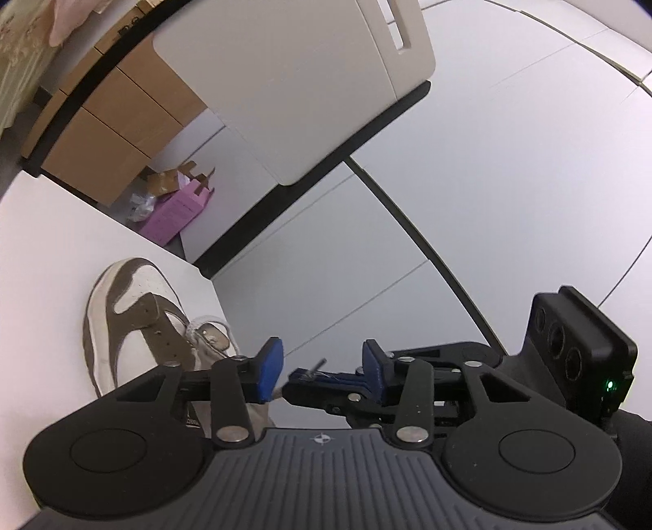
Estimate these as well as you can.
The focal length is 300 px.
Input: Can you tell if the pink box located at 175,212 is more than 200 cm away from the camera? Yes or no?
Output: No.
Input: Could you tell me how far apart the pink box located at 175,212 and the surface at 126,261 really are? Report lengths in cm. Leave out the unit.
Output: 85.3
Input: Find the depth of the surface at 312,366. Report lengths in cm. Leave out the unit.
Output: 71.1
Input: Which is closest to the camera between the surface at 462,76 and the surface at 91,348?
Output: surface at 91,348
